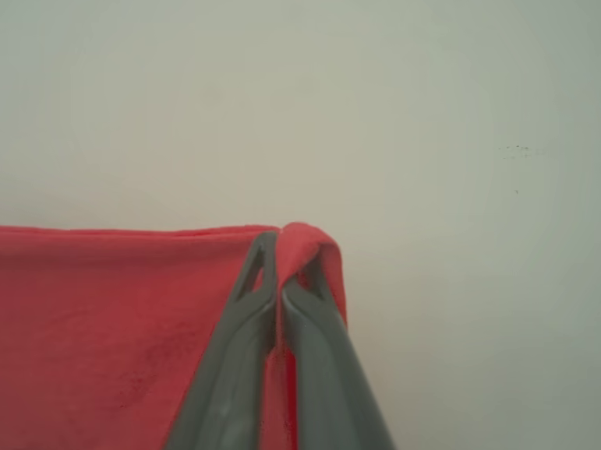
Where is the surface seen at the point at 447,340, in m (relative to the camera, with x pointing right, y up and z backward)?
(0.097, -0.077, -0.250)

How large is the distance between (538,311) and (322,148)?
17.1cm

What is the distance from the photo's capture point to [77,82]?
278mm

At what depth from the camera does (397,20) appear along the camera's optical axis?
0.231 m

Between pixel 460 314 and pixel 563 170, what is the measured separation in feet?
0.345

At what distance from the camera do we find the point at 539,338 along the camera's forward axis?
0.239m

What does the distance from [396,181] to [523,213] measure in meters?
0.077

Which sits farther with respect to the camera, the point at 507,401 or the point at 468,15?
the point at 507,401

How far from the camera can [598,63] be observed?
8.23 inches

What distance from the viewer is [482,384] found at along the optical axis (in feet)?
0.819

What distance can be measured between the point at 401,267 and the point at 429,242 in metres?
0.024

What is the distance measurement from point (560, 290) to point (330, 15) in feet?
0.730

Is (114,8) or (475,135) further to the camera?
(114,8)

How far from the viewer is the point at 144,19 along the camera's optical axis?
265 millimetres

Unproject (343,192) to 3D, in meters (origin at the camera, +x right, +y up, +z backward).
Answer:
(0.028, 0.021, -0.251)

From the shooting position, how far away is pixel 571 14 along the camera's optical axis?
0.208 m

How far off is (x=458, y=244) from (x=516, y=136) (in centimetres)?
7.1

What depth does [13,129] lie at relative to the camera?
290mm

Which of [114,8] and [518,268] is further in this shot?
[114,8]

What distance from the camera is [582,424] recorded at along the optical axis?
0.796ft

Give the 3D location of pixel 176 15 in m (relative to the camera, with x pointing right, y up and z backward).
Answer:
(-0.085, 0.144, -0.260)
